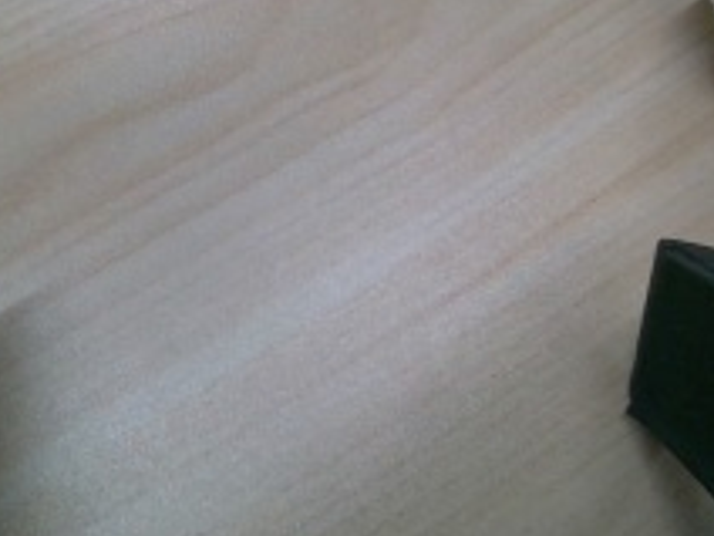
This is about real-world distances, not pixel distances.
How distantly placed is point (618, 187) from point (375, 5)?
0.174ft

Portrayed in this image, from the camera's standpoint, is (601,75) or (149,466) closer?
(149,466)

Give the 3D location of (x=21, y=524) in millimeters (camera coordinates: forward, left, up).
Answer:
(91, 44, -34)

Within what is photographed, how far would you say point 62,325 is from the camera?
0.337 ft

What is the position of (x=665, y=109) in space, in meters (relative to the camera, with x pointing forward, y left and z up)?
(0.135, -0.052, 0.028)

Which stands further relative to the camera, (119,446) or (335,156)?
(335,156)

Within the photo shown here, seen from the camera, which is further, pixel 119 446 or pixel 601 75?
pixel 601 75

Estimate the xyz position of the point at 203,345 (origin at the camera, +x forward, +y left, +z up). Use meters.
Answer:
(0.105, 0.022, -0.011)

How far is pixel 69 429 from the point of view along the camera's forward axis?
9.7cm

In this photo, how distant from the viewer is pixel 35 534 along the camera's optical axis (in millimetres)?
91

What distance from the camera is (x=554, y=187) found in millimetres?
125

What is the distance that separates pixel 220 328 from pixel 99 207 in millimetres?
28

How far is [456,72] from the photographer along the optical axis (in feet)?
0.433

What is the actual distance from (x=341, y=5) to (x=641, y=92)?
2.16 inches

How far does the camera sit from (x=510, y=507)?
0.338 ft

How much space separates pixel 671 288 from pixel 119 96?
8.7 cm

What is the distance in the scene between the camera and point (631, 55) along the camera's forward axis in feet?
0.457

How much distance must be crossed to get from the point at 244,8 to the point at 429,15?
0.034 metres

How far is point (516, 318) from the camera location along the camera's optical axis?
115 millimetres

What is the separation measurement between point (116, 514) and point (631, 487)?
69mm

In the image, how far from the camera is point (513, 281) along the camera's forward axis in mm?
117
